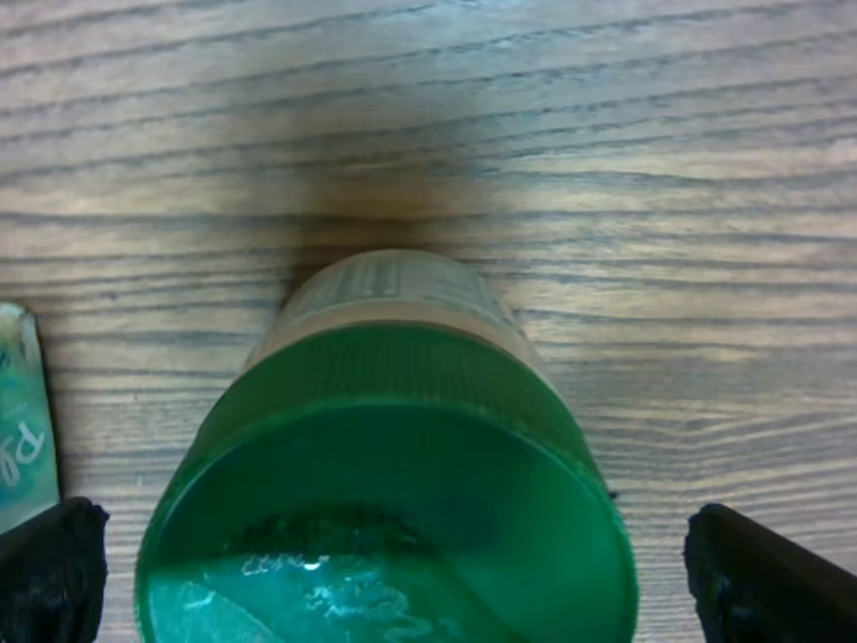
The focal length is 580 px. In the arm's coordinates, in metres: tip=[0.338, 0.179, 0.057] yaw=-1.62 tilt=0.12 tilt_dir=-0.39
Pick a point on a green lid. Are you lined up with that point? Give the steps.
Green lid: at (386, 511)
Going straight down, the gripper lands at: (401, 376)
Error right in the image ≈ -0.004 m
Error up in the image ≈ 0.022 m (measured in the arm's xy plane; from this camera angle, the point appears below the landing spot)
Image right, in the arm's axes = (cos(yaw), sin(yaw)) = (cos(-1.62), sin(-1.62)) = (-0.049, -0.999)
Image up, in the arm's axes = (-sin(yaw), cos(yaw)) = (0.999, -0.049)
Move = error right × image right + error up × image up = -0.004 × (-0.049, -0.999) + 0.022 × (0.999, -0.049) = (0.022, 0.003) m
Target = tip + move = (0.338, 0.179) + (0.022, 0.003) = (0.360, 0.182) m
Distance to move = √(0.022² + 0.003²) = 0.022 m
Lined up (within 0.02 m)? 0.022 ≥ 0.02, so no
